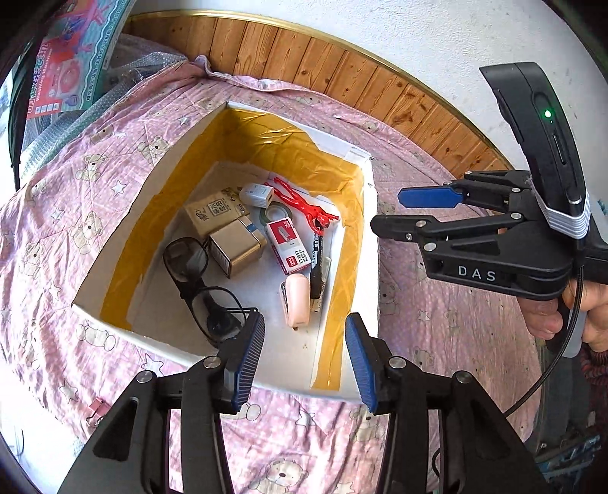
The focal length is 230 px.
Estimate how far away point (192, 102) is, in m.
0.398
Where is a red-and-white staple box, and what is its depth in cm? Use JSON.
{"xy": [288, 240], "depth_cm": 30.6}
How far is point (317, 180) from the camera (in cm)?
36.1
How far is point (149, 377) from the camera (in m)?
0.065
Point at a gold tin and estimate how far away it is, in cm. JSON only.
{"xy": [236, 247], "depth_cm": 24.7}
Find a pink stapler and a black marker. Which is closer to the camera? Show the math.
Pink stapler: at (296, 300), depth ≈ 26.5 cm
Black marker: at (316, 262), depth ≈ 30.6 cm
Compare the depths: 26.5 < 30.6
Answer: pink stapler
